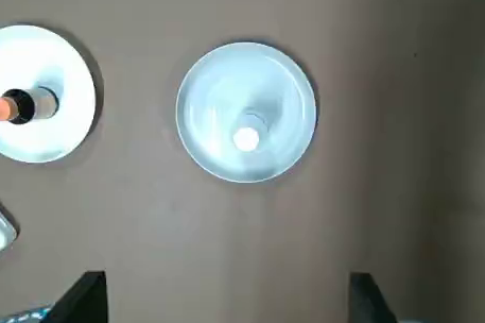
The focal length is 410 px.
Should the hand be moved left or right to match up with the orange cap at x=1, y=108? Format: JSON
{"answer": "left"}
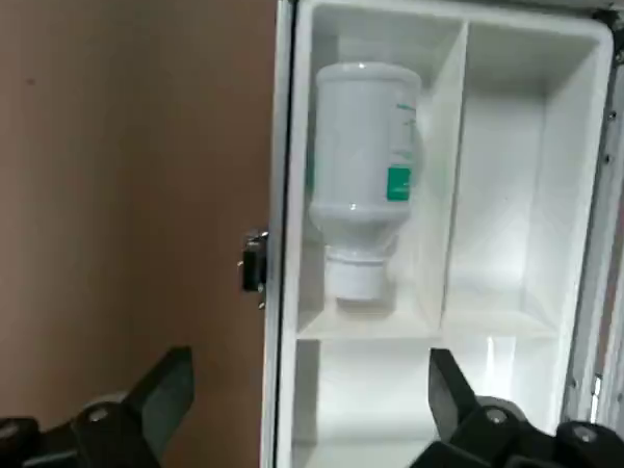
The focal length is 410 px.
Should the hand be moved left or right to match up with the white bottle at x=366, y=99? Format: JSON
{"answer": "right"}
